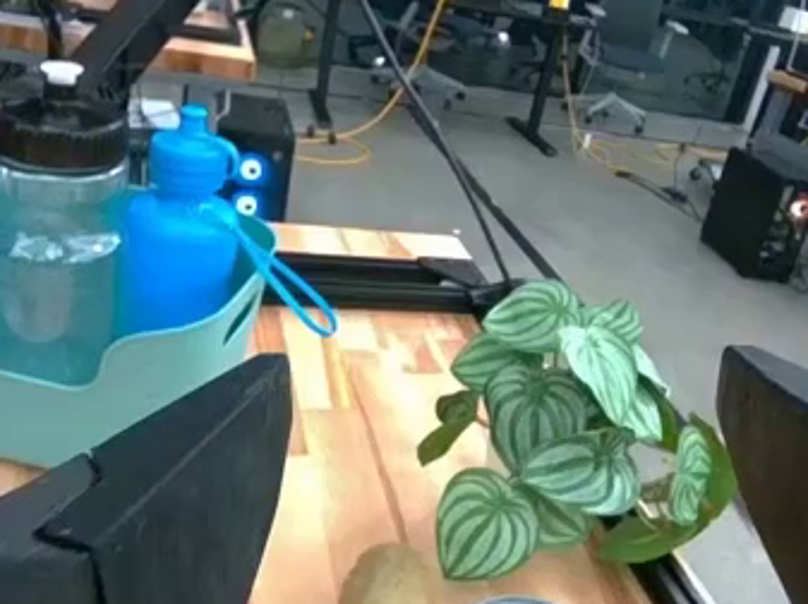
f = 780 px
left or right from the gripper to the blue bottle: left
forward reach from the fingertips to the blue bottle: 34.9 cm
